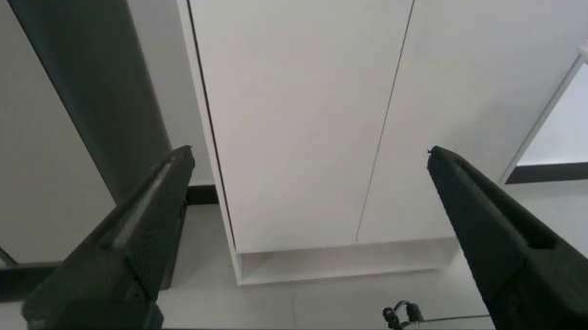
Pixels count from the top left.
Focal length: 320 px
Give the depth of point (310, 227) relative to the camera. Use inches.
20.4

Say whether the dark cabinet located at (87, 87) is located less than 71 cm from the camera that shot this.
Yes

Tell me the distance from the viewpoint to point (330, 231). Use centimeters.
53.1

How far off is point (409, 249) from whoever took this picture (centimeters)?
66.4

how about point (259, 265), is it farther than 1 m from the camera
No

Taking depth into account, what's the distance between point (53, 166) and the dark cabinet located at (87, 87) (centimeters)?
10.8

